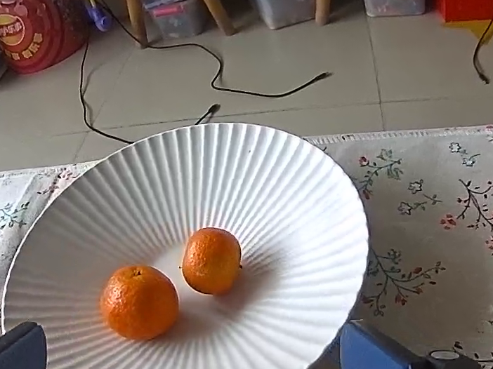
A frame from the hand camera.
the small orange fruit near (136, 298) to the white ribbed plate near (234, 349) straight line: 5.6 cm
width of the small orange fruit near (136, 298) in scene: 4.2 cm
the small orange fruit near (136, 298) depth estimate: 26.7 cm
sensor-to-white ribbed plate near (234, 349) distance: 25.5 cm
